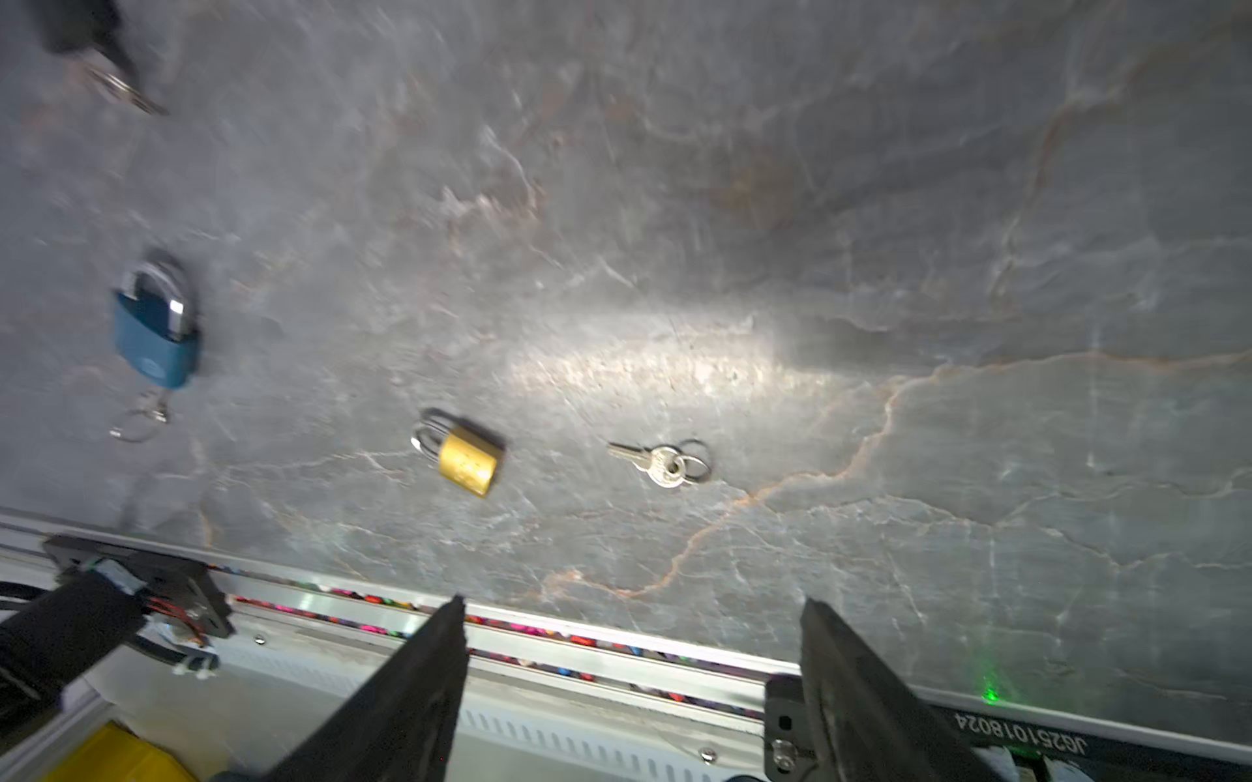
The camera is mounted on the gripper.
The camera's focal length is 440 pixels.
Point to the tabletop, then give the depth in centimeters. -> 881,202, 12 centimeters
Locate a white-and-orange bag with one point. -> Can't see any white-and-orange bag.
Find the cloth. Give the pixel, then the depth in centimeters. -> Not in view.
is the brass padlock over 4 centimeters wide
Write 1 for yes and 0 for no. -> 0
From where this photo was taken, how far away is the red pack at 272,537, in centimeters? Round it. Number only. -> Red pack not found.
